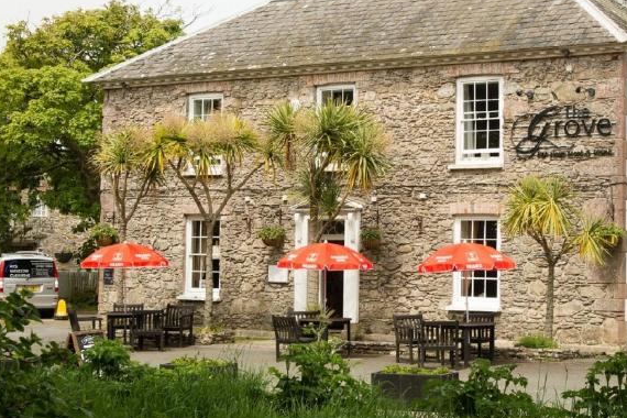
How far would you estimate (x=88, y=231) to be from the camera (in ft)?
130

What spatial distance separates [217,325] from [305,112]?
6.08 metres

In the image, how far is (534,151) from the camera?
937 inches

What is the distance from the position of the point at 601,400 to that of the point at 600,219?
15026 millimetres

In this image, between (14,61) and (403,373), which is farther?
(14,61)

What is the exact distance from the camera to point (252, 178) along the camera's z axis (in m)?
27.1

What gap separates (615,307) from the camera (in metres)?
22.7

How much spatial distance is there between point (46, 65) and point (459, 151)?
55.3 feet

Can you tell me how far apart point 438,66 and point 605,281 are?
19.1ft

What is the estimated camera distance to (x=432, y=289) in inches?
972

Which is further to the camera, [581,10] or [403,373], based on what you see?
[581,10]

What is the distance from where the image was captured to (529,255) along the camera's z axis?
23553 millimetres

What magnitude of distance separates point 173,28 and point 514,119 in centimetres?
1713

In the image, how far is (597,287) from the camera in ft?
75.3

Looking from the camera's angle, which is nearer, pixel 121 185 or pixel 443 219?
pixel 443 219

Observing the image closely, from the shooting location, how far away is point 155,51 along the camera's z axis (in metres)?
29.9

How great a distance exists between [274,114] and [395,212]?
350 centimetres

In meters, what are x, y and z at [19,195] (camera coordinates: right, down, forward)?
(-9.42, -0.44, 37.66)

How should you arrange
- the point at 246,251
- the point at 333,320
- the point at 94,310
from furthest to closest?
the point at 94,310 > the point at 246,251 > the point at 333,320

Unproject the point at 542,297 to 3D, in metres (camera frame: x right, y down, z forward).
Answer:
(4.65, 1.79, 23.39)

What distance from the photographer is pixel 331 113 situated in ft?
75.1

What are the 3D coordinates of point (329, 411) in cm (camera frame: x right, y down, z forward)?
(12, 148, 848)

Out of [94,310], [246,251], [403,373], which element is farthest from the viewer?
[94,310]
